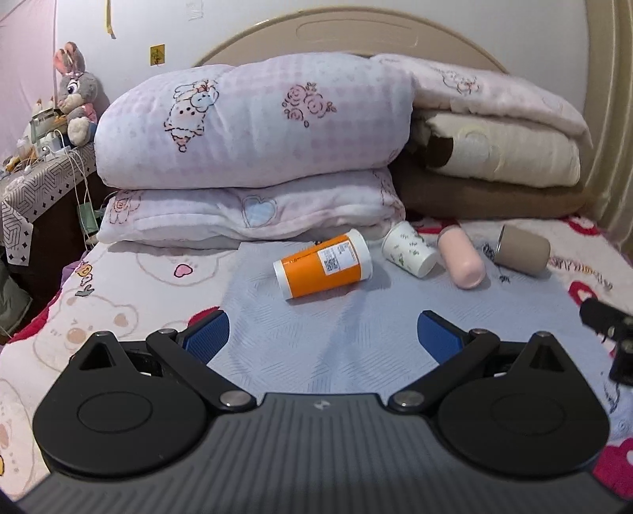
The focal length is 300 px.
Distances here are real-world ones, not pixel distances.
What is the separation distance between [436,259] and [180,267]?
466 millimetres

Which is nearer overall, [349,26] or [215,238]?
[215,238]

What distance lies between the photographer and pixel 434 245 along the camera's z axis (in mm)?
542

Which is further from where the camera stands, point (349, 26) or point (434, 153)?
point (349, 26)

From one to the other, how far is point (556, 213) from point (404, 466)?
87.5 cm

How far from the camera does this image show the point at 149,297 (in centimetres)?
45.3

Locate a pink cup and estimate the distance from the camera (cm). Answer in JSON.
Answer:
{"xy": [461, 256], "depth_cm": 43.6}

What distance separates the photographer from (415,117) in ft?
1.999

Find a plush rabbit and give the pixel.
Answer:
(75, 91)

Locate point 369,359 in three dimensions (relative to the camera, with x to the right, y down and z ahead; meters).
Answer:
(0.062, 0.143, 0.345)

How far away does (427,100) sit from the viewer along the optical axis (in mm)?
543

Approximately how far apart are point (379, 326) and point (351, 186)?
0.253 meters

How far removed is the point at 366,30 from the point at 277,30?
290 mm

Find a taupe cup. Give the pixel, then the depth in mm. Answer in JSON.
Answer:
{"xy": [522, 248], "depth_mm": 434}

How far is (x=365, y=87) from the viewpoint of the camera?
430mm

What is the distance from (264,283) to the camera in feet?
1.550

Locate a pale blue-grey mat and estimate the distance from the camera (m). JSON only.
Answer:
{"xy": [336, 337], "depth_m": 0.373}

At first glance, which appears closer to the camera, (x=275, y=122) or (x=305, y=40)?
(x=275, y=122)

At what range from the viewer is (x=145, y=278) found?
1.604 feet

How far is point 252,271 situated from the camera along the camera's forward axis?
0.495 metres

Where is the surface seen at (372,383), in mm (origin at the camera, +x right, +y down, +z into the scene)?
(62, 163, 317)
